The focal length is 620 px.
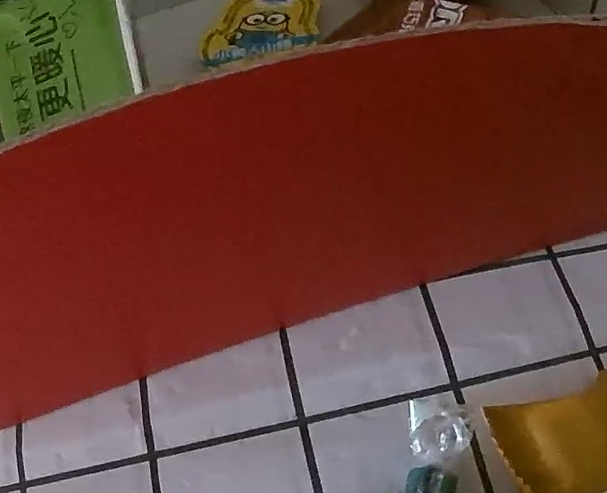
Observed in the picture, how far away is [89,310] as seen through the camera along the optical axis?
148 mm

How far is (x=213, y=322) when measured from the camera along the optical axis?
0.573 ft

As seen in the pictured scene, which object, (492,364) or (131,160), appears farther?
(492,364)

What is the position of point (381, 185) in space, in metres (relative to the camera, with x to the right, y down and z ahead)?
(0.017, -0.014, 0.142)

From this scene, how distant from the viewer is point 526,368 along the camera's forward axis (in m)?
0.178

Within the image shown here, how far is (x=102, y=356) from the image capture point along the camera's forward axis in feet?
0.557

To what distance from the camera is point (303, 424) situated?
0.176 m

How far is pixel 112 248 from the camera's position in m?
0.131

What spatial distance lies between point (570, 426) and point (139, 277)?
11.4cm

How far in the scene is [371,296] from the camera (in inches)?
7.56

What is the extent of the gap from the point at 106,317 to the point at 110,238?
33 mm

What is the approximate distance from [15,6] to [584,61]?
0.514ft

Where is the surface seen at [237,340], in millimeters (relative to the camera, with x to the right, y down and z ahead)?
(-21, 28, 190)

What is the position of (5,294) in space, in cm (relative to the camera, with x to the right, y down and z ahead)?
(-6.9, 0.8, 13.0)

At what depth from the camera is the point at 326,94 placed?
11.2 centimetres

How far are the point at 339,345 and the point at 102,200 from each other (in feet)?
0.314

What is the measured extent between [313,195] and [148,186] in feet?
0.123

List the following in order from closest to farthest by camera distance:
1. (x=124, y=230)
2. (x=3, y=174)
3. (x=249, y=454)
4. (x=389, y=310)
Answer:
(x=3, y=174), (x=124, y=230), (x=249, y=454), (x=389, y=310)

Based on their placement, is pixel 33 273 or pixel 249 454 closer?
pixel 33 273

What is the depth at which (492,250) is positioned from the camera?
19.1cm

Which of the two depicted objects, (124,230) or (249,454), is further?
(249,454)

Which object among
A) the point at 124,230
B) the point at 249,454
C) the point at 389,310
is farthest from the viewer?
the point at 389,310

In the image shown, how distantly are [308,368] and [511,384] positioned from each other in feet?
0.202
